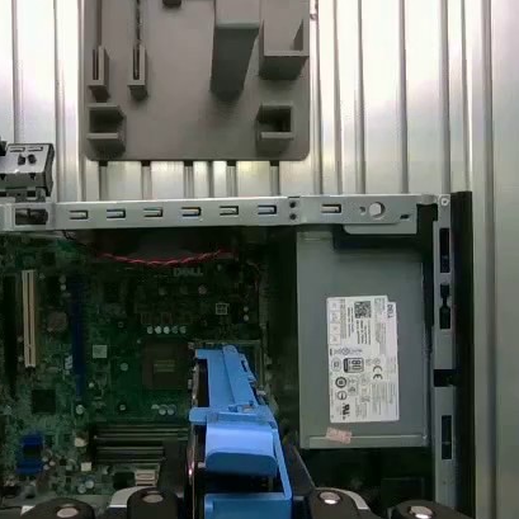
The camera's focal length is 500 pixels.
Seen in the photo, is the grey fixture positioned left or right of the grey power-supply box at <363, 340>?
left
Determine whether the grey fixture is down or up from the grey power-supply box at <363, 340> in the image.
up
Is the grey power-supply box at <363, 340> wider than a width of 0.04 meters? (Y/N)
Y.
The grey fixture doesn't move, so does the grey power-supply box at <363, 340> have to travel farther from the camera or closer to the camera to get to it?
farther
